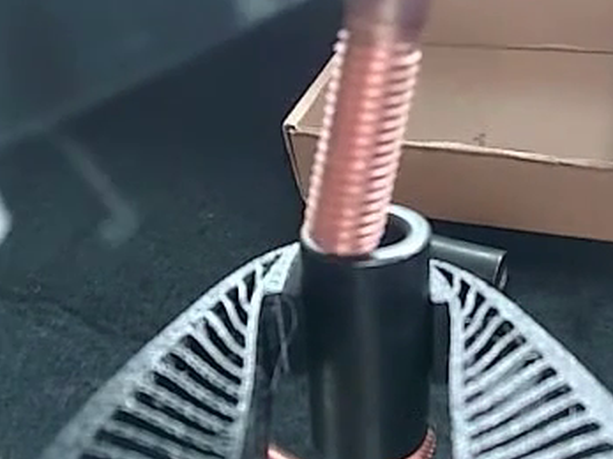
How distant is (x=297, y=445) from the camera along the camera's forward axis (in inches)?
10.85

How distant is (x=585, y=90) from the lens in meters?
0.41

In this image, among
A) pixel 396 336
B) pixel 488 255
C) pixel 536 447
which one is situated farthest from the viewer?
pixel 488 255

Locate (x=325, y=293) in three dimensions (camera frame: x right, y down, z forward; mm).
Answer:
(3, 9, 117)

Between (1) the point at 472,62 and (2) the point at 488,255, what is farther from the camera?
(1) the point at 472,62

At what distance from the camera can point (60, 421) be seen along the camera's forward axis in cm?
30.6

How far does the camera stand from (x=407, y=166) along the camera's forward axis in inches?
13.18

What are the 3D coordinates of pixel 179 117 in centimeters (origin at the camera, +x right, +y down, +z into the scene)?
(-7.3, -6.5, 46.7)

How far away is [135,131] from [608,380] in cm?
30.0

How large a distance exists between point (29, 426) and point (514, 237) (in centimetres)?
19.8

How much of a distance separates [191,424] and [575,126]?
0.33 metres

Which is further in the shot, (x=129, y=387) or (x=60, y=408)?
(x=60, y=408)

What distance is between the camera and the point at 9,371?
13.07 inches

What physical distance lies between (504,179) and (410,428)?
0.20 metres

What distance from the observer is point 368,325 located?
0.12 meters

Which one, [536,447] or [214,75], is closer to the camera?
[536,447]

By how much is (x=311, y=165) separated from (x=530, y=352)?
0.845 feet

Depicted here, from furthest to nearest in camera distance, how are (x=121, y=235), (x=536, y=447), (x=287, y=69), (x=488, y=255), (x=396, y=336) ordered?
(x=287, y=69)
(x=121, y=235)
(x=488, y=255)
(x=396, y=336)
(x=536, y=447)

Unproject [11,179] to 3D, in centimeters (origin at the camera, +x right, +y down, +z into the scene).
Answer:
(-15.6, -2.8, 44.7)

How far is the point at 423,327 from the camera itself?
4.80 inches

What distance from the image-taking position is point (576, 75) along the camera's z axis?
420 mm

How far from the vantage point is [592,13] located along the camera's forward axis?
1.387 ft
